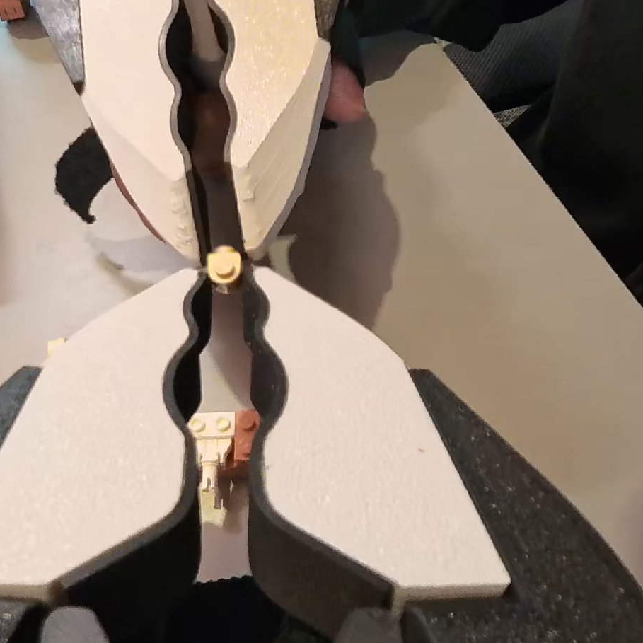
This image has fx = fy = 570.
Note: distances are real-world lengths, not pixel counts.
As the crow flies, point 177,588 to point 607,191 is 24.5 cm.
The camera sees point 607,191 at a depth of 25.8 cm.
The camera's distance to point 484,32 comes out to 34.4 cm.
